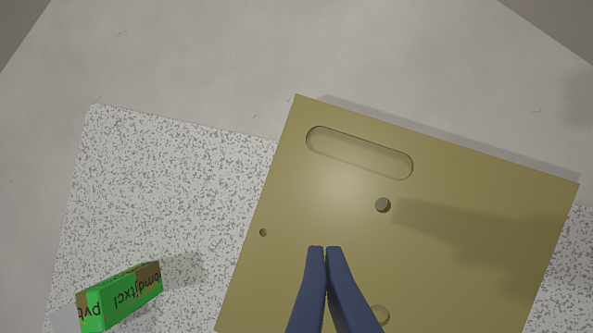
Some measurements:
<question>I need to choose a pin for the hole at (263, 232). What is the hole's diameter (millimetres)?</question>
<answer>5</answer>
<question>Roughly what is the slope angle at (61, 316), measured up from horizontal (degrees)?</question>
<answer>0</answer>
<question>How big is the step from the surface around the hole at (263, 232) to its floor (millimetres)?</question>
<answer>3</answer>
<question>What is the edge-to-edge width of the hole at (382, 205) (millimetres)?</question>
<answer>9</answer>
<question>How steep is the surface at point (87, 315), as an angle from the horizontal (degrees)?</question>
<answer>0</answer>
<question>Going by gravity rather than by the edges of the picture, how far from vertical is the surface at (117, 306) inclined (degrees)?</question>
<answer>0</answer>
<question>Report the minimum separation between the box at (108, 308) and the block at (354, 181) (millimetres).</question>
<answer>49</answer>
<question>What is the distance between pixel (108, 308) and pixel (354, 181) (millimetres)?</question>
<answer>153</answer>
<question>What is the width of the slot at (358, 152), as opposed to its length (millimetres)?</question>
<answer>16</answer>
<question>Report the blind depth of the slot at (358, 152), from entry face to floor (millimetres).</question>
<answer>4</answer>
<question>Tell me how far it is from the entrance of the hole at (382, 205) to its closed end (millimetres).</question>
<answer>11</answer>
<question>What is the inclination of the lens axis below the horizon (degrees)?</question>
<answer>82</answer>
